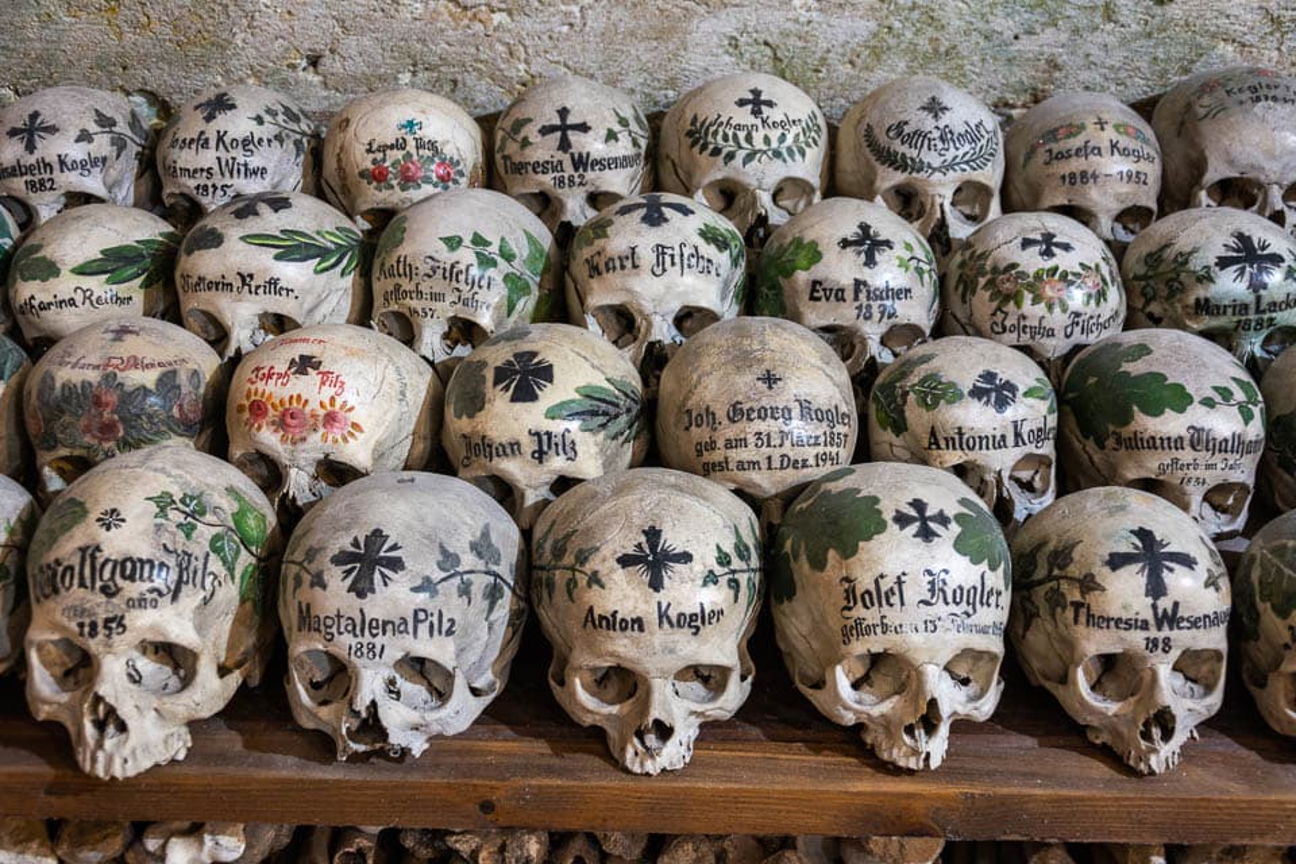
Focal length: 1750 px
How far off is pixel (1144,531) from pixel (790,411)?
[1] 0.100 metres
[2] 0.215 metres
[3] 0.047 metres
[2]
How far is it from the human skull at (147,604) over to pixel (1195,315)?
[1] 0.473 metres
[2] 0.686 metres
[2]
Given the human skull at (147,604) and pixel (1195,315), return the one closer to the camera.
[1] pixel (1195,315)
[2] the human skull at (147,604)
[2]
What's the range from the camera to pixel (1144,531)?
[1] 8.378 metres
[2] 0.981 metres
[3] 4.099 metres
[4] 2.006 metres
[2]
